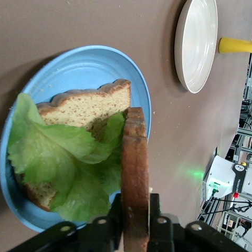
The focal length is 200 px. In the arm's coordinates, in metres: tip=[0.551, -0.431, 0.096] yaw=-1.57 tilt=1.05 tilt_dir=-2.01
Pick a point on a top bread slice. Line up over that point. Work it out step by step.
Top bread slice: at (135, 174)
Where the gripper would land: (108, 190)
Error right in the image ≈ -0.011 m (measured in the arm's xy plane; from this camera angle, the point appears right of the landing spot)
Error up in the image ≈ 0.043 m
Image right, in the arm's axes = (cos(yaw), sin(yaw)) = (cos(-1.57), sin(-1.57)) = (0.001, -1.000)
Image up, in the arm's axes = (-sin(yaw), cos(yaw)) = (1.000, 0.001)
Move = error right · image right + error up · image up = -0.011 · (0.001, -1.000) + 0.043 · (1.000, 0.001) = (0.043, 0.011) m
New position = tip + move = (0.551, -0.431) + (0.043, 0.011) = (0.594, -0.420) m
Length of the move = √(0.043² + 0.011²) = 0.044 m
Lined up before the move (within 0.02 m)? 0.044 ≥ 0.02, so no
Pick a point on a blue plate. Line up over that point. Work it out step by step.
Blue plate: at (86, 65)
Where the gripper would land: (108, 190)
Error right in the image ≈ 0.060 m (measured in the arm's xy plane; from this camera angle, the point appears left of the landing spot)
Error up in the image ≈ 0.093 m
Image right, in the arm's axes = (cos(yaw), sin(yaw)) = (cos(-1.57), sin(-1.57)) = (0.001, -1.000)
Image up, in the arm's axes = (-sin(yaw), cos(yaw)) = (1.000, 0.001)
Move = error right · image right + error up · image up = 0.060 · (0.001, -1.000) + 0.093 · (1.000, 0.001) = (0.093, -0.060) m
New position = tip + move = (0.551, -0.431) + (0.093, -0.060) = (0.644, -0.491) m
Length of the move = √(0.093² + (-0.060)²) = 0.111 m
Lined up before the move (within 0.02 m)? 0.111 ≥ 0.02, so no
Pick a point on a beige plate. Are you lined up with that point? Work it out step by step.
Beige plate: at (197, 44)
Where the gripper would land: (108, 190)
Error right in the image ≈ 0.380 m
Error up in the image ≈ 0.091 m
Image right, in the arm's axes = (cos(yaw), sin(yaw)) = (cos(-1.57), sin(-1.57)) = (0.001, -1.000)
Image up, in the arm's axes = (-sin(yaw), cos(yaw)) = (1.000, 0.001)
Move = error right · image right + error up · image up = 0.380 · (0.001, -1.000) + 0.091 · (1.000, 0.001) = (0.091, -0.380) m
New position = tip + move = (0.551, -0.431) + (0.091, -0.380) = (0.642, -0.811) m
Length of the move = √(0.091² + (-0.380)²) = 0.391 m
Lined up (within 0.02 m)? 0.391 ≥ 0.02, so no
